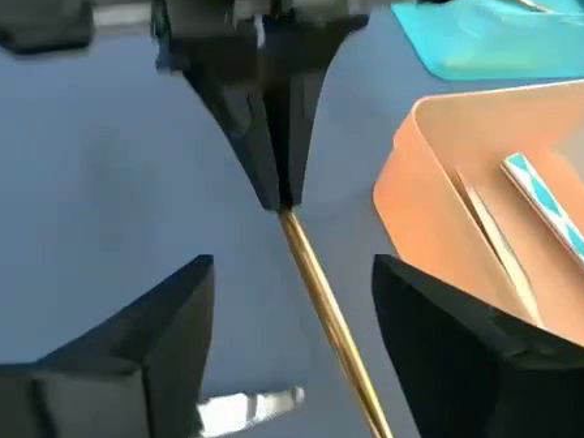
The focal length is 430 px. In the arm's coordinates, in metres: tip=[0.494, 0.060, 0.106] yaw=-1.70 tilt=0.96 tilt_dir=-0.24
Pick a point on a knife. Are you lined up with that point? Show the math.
Knife: pixel (230, 413)
Spot straight below the gripper: (252, 372)
Gap right in the picture ≈ -0.010 m
Gap up in the picture ≈ -0.018 m
Picture right, in the arm's axes = (cos(yaw), sin(yaw)) = (cos(-1.70), sin(-1.70)) = (-0.129, -0.992)
Picture up, in the arm's axes = (-sin(yaw), cos(yaw)) = (0.992, -0.129)
Move = gap right * picture right + gap up * picture up = -0.010 * (-0.129, -0.992) + (-0.018) * (0.992, -0.129) = (-0.017, 0.012) m
Goal = tip + move = (0.494, 0.060) + (-0.017, 0.012) = (0.477, 0.072) m
Length of the move = sqrt((-0.017)^2 + 0.012^2) = 0.021 m
Lined up (within 0.02 m)? 0.021 >= 0.02, so no
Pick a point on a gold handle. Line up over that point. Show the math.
Gold handle: pixel (293, 233)
Spot straight below the gripper: (252, 372)
Gap right in the picture ≈ 0.009 m
Gap up in the picture ≈ 0.040 m
Picture right, in the arm's axes = (cos(yaw), sin(yaw)) = (cos(-1.70), sin(-1.70)) = (-0.129, -0.992)
Picture up, in the arm's axes = (-sin(yaw), cos(yaw)) = (0.992, -0.129)
Move = gap right * picture right + gap up * picture up = 0.009 * (-0.129, -0.992) + 0.040 * (0.992, -0.129) = (0.039, -0.014) m
Goal = tip + move = (0.494, 0.060) + (0.039, -0.014) = (0.533, 0.046) m
Length of the move = sqrt(0.039^2 + (-0.014)^2) = 0.041 m
Already lined up (within 0.02 m)? 0.041 >= 0.02, so no
